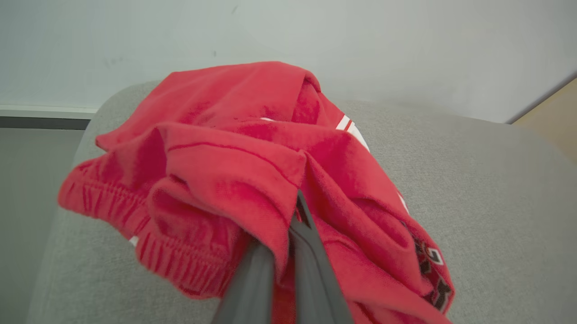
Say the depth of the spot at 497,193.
24cm

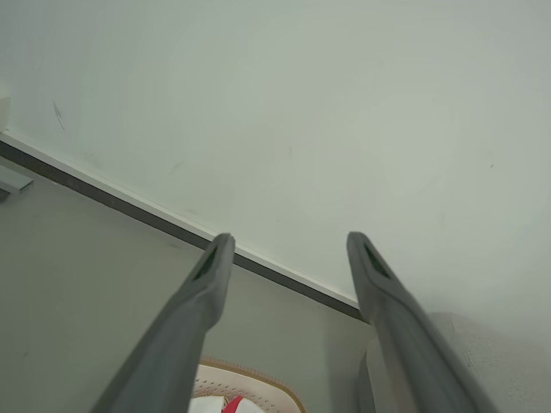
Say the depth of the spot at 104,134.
63cm

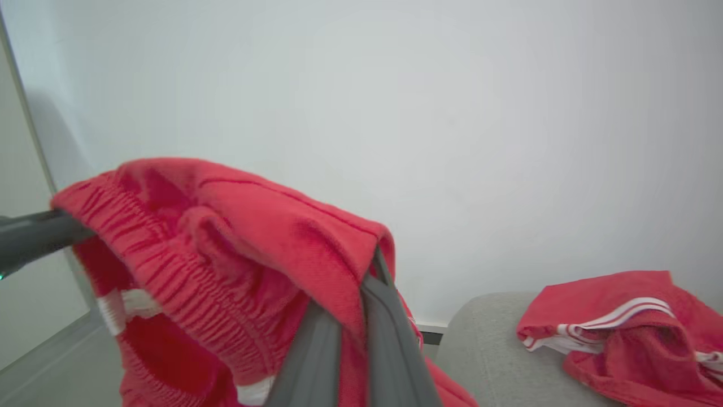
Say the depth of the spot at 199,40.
61cm

